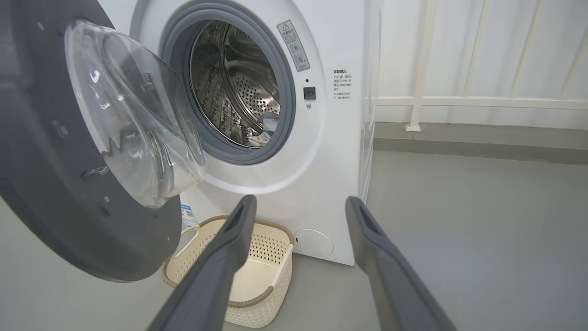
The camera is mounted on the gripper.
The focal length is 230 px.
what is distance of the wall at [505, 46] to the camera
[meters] Approx. 0.893 m.
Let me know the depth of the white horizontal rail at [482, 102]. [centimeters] Approx. 99.0 cm.
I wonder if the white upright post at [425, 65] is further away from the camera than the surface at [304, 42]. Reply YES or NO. YES.
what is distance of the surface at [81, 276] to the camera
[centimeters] Approx. 65.2 cm.
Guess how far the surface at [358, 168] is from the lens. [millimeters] Approx. 424 mm.
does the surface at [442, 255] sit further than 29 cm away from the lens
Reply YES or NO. YES.
